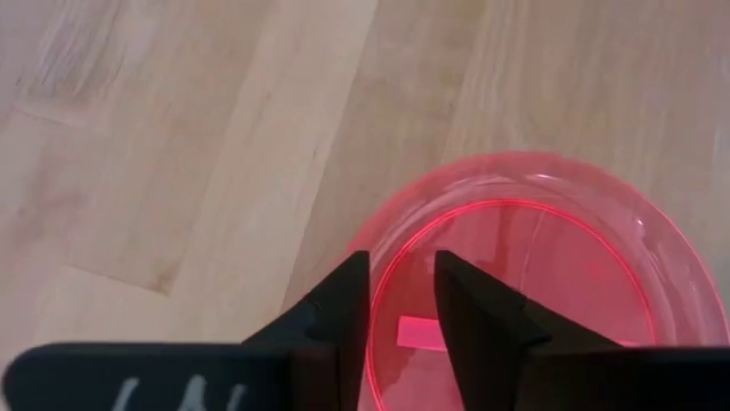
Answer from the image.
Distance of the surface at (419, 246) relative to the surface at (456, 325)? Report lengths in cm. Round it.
about 7 centimetres
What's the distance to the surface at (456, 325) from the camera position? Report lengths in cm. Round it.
about 9 centimetres
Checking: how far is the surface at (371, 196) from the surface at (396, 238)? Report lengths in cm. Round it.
about 2 centimetres
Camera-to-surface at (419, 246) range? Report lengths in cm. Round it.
about 16 centimetres
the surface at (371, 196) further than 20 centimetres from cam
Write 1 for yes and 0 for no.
0
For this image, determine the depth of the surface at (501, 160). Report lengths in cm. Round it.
about 16 centimetres
